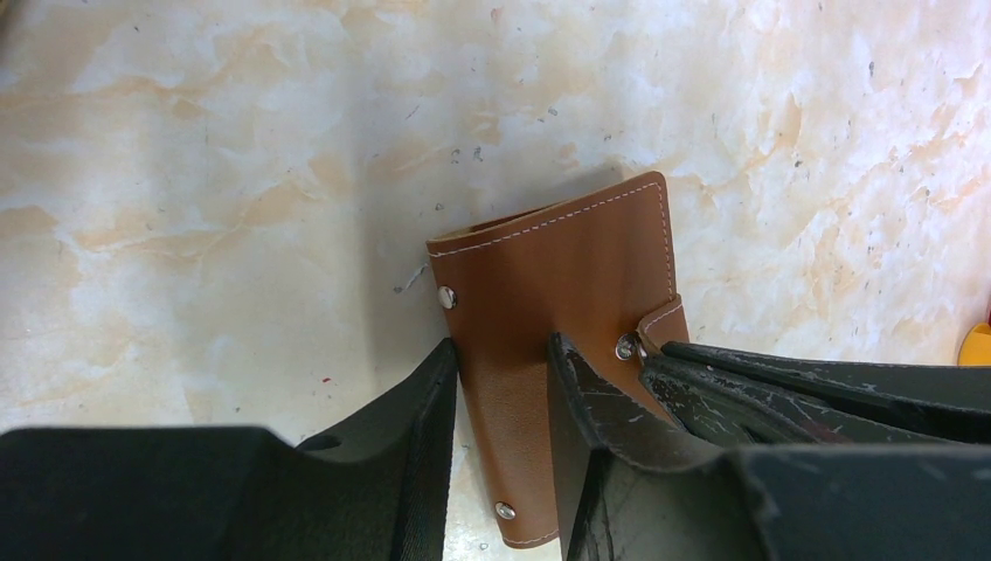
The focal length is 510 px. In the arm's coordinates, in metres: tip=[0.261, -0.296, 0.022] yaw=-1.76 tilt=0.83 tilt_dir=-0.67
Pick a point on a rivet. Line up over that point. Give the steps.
Rivet: at (445, 295)
Where the gripper would land: (503, 346)
Gap right in the image ≈ -0.018 m
Gap up in the image ≈ 0.017 m
Image right, in the arm's axes = (cos(yaw), sin(yaw)) = (cos(-1.76), sin(-1.76)) = (-0.188, -0.982)
Image up, in the arm's axes = (-sin(yaw), cos(yaw)) = (0.982, -0.188)
Move = gap right · image right + gap up · image up = -0.018 · (-0.188, -0.982) + 0.017 · (0.982, -0.188) = (0.020, 0.014) m
New position = tip + move = (0.261, -0.296) + (0.020, 0.014) = (0.281, -0.282) m
Length of the move = √(0.020² + 0.014²) = 0.024 m
Already lined up (within 0.02 m)? 0.024 ≥ 0.02, so no
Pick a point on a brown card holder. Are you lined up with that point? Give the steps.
Brown card holder: at (562, 268)
Where the gripper would land: (503, 346)
Gap right in the image ≈ 0.016 m
Gap up in the image ≈ 0.022 m
Image right, in the arm's axes = (cos(yaw), sin(yaw)) = (cos(-1.76), sin(-1.76)) = (-0.188, -0.982)
Image up, in the arm's axes = (-sin(yaw), cos(yaw)) = (0.982, -0.188)
Move = gap right · image right + gap up · image up = 0.016 · (-0.188, -0.982) + 0.022 · (0.982, -0.188) = (0.019, -0.020) m
New position = tip + move = (0.261, -0.296) + (0.019, -0.020) = (0.280, -0.316) m
Length of the move = √(0.019² + (-0.020)²) = 0.028 m
Lined up (within 0.02 m)? 0.028 ≥ 0.02, so no
